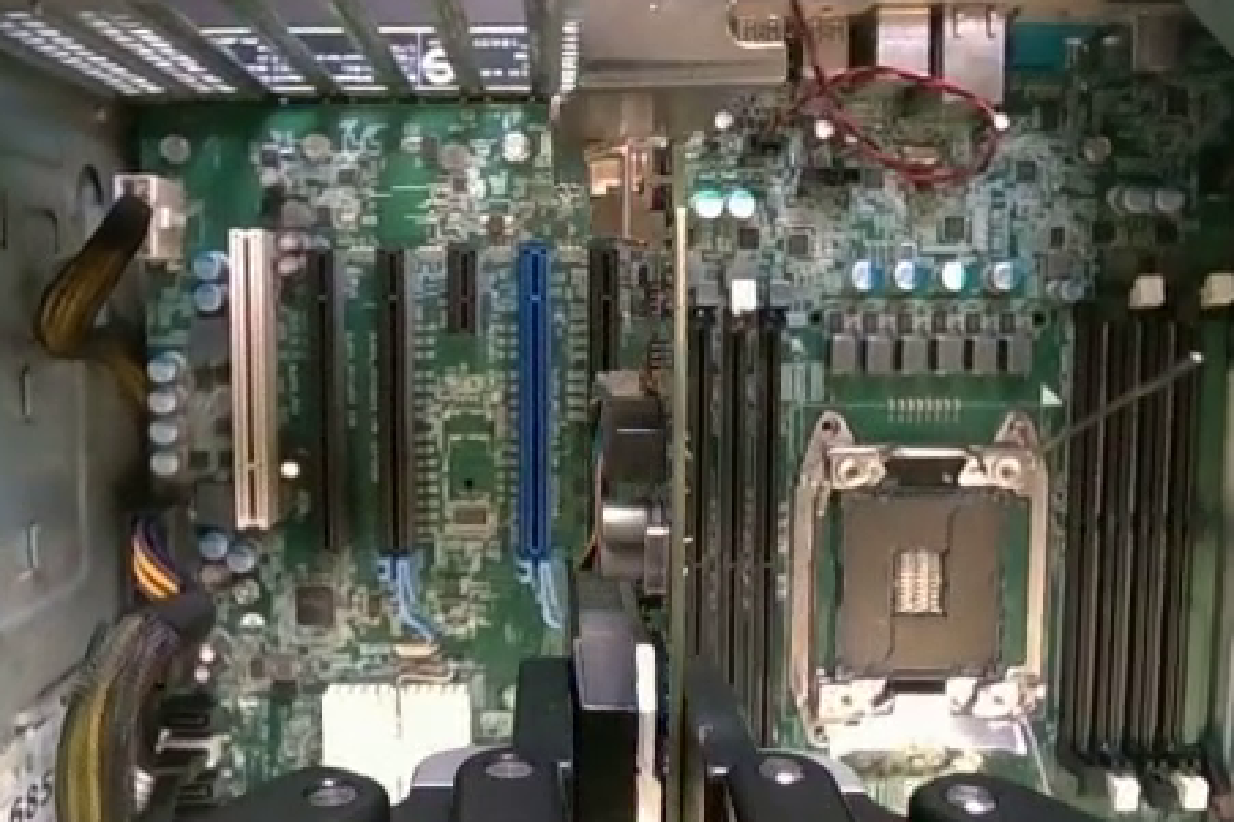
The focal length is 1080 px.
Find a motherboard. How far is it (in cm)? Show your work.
Position in the image: (435, 318)
Endpoints: (147, 394), (1220, 425)
Apparent size = sqrt((1220 - 147)^2 + (425 - 394)^2) = 1073 px
Real size: about 31.8 cm
Depth = focal length * real size / apparent size = 1080 * 31.8 / 1073 = 32.0 cm
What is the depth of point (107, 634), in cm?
25.1
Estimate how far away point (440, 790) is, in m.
0.11
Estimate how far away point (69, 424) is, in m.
0.29
